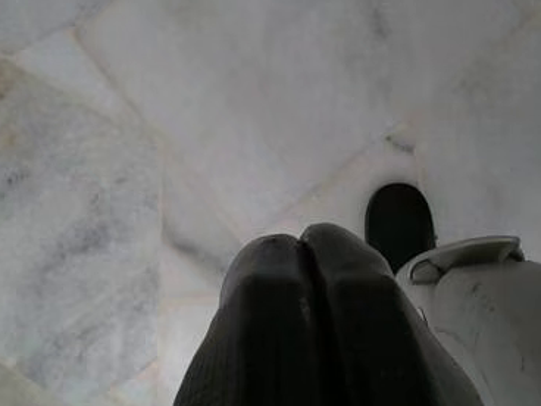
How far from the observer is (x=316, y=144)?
0.65 m

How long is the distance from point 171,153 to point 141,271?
13.8 cm

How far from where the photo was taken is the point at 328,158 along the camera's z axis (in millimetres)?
649

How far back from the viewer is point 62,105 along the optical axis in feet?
2.24

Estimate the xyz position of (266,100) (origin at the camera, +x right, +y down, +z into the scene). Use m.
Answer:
(-0.004, -0.111, 0.655)

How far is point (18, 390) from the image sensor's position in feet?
2.31

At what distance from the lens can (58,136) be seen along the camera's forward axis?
685 mm

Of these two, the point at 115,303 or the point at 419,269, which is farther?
the point at 115,303

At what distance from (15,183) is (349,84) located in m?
0.40

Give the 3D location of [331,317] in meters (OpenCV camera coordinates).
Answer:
(0.007, 0.013, 0.069)

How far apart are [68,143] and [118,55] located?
0.382 feet

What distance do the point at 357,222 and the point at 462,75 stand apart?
0.19m

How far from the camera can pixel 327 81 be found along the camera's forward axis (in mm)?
647

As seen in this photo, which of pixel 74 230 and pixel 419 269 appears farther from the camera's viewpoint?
pixel 74 230

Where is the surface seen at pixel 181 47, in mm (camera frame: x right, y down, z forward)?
(-99, -172, 664)

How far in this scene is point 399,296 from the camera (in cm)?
7.3

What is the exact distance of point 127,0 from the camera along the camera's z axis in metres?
0.67

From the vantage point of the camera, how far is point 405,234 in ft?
2.07

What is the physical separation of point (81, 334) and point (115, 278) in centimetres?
7.9

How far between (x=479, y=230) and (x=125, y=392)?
43.7 cm
